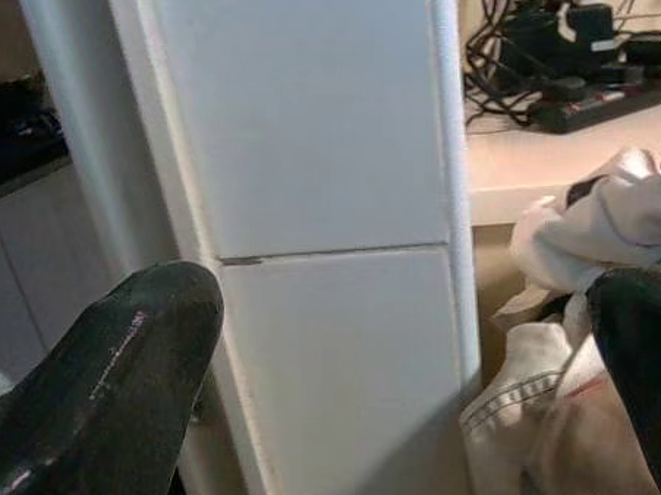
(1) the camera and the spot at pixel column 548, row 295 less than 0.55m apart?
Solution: Yep
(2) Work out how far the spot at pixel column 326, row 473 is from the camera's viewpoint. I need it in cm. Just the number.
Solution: 37.2
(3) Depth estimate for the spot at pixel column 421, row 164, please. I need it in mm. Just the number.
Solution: 281
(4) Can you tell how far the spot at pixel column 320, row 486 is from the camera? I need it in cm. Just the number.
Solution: 37.7
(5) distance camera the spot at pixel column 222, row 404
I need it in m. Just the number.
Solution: 0.348
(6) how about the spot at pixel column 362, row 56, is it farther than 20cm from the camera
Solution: Yep
